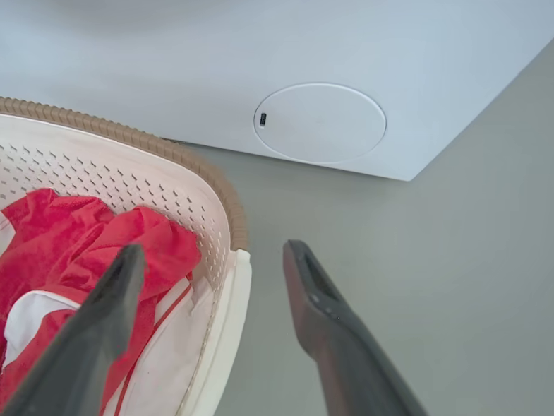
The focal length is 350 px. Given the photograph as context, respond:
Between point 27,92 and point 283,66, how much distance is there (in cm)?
27.5

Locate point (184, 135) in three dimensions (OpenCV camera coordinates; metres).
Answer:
(-0.099, -0.077, 0.362)

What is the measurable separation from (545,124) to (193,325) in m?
0.450

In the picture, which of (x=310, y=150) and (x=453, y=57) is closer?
(x=453, y=57)

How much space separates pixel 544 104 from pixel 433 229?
0.727 feet

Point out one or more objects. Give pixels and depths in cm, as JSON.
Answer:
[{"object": "washing machine", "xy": [180, 44], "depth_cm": 24.5}]

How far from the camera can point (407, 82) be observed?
9.99 inches

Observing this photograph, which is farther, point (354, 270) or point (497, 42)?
point (354, 270)

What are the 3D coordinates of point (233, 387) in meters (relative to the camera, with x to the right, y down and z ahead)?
(-0.038, 0.156, 0.307)

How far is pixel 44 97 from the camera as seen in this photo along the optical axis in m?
0.323

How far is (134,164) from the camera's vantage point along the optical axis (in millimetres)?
245

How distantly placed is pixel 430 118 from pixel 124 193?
25.6 cm

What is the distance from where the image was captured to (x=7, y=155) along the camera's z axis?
0.855 ft

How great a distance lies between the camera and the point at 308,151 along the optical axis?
1.159ft

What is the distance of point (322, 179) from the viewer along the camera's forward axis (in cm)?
38.7

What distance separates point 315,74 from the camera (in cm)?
25.8

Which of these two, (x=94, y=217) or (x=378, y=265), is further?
(x=378, y=265)

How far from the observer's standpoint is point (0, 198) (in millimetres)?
290
